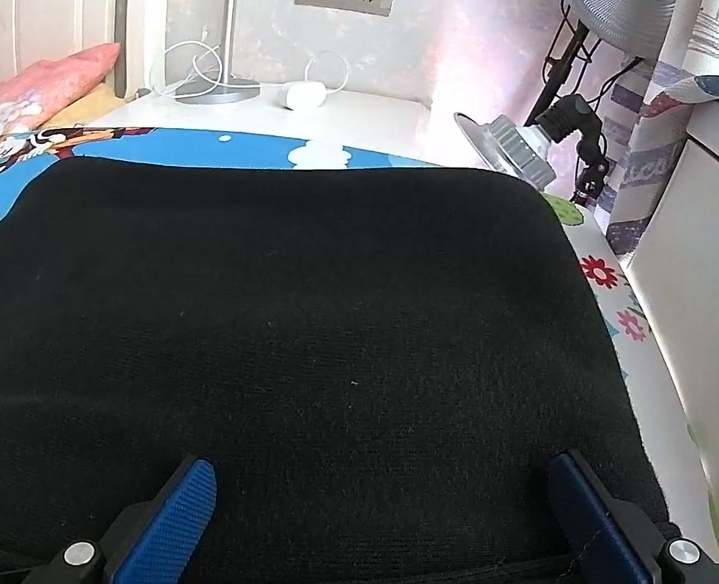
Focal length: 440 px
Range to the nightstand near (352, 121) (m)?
0.621 m
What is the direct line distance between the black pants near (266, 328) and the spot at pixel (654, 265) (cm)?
31.4 cm
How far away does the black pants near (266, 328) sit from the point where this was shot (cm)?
13.8 cm
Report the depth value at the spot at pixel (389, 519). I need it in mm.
96 mm
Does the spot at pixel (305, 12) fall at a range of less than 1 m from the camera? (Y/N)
Y
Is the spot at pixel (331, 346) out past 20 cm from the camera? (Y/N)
N
